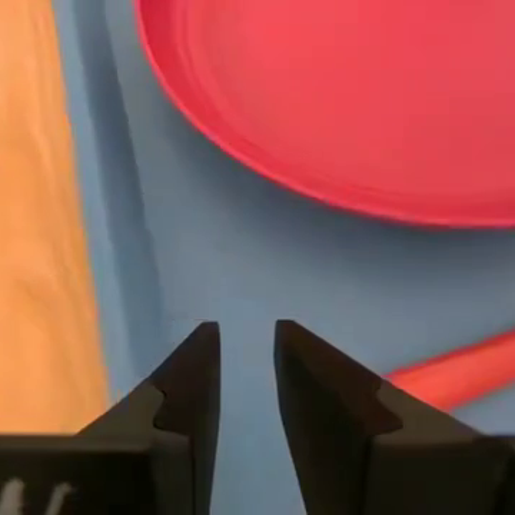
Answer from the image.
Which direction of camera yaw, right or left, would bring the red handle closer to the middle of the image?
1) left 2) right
2) right
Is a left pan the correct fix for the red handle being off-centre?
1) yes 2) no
2) no
